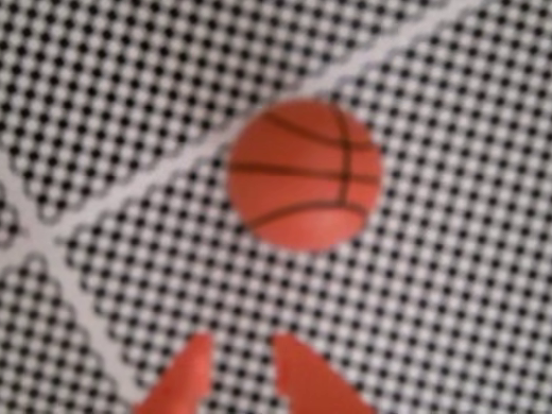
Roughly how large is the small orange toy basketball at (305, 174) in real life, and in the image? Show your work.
Actual size ≈ 5.0 cm
Edge pixels: (232, 150), (376, 198)
Apparent size = √((376 - 232)² + (198 - 150)²) = 152 px
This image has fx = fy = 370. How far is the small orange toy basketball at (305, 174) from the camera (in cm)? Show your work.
Distance from the camera = focal length × actual size / apparent size = 370 × 5.0 / 152 = 12.2 cm
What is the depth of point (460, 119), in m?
0.17
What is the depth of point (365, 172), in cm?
11.7
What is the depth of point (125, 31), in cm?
16.9
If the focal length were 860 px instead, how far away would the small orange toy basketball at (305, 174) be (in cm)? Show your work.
Distance from the camera = focal length × actual size / apparent size = 860 × 5.0 / 152 = 28.3 cm
